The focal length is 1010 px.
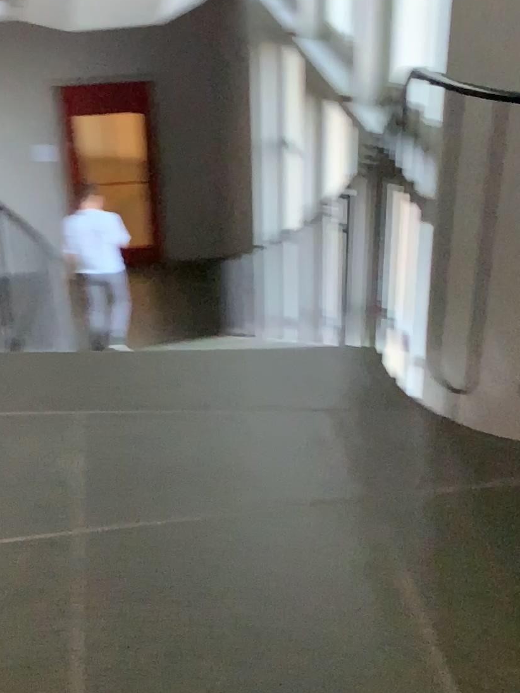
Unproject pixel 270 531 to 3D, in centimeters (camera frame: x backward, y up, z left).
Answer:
(-241, -44, -2)

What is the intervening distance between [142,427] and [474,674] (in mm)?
1186

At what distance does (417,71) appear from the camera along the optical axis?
4.50 meters

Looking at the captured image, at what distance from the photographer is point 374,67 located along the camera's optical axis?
4966 mm

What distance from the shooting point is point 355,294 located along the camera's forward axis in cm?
473

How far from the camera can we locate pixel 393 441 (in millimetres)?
2735

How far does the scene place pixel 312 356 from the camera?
3.12 metres

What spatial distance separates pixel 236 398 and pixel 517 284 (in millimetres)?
1009

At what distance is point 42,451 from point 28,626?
671mm

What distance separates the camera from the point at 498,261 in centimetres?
332

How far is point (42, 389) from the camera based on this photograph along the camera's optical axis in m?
2.98

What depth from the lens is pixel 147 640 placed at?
6.88 ft

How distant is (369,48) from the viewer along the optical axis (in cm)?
501

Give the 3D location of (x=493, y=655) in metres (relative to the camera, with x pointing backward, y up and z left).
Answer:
(-2.04, -0.62, -0.47)

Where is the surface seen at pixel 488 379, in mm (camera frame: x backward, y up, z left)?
(-3116, -103, -703)
